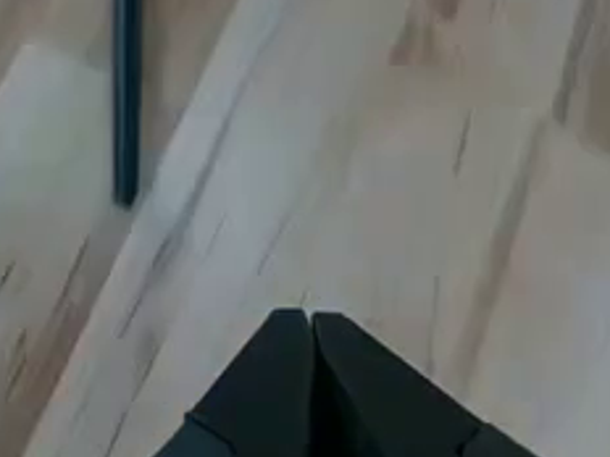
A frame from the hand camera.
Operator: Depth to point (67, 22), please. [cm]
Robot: Maybe 21 centimeters.
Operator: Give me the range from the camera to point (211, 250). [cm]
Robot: It's roughly 21 centimeters from the lens.
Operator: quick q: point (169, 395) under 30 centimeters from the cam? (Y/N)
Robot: Y
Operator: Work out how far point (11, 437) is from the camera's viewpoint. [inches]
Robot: About 7 inches from the camera.
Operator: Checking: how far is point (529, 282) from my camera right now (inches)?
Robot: Around 9 inches.
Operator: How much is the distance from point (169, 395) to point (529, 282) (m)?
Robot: roughly 0.10 meters
